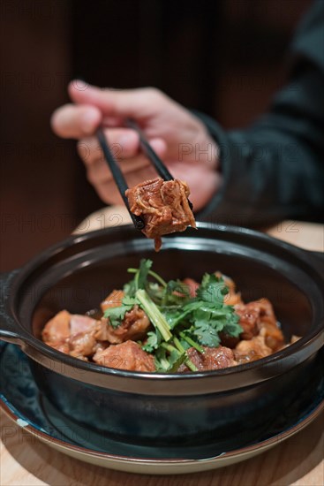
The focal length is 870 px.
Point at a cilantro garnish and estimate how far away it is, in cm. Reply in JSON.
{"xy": [177, 315], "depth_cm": 56.2}
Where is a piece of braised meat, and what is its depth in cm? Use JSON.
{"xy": [162, 207], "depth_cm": 51.9}
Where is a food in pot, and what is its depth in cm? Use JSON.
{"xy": [169, 325], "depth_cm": 55.5}
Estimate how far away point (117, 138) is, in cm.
76.6
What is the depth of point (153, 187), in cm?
52.3
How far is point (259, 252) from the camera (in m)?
0.633
